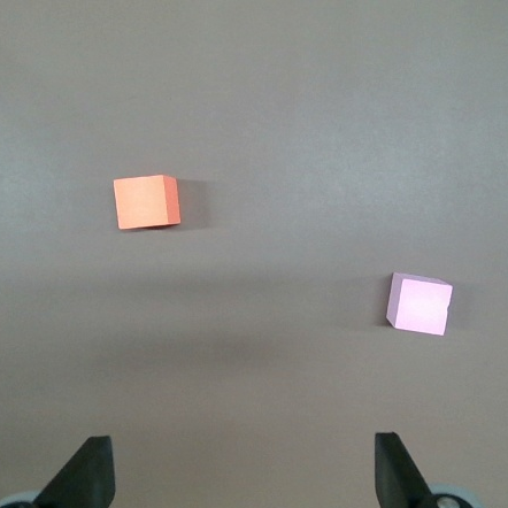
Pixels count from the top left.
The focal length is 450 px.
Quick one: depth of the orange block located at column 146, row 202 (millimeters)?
roughly 532 millimeters
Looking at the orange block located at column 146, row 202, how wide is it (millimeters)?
roughly 75 millimeters
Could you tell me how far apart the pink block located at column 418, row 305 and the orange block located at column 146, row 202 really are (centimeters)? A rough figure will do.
roughly 35 centimeters
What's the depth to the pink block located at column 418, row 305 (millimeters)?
roughly 529 millimeters
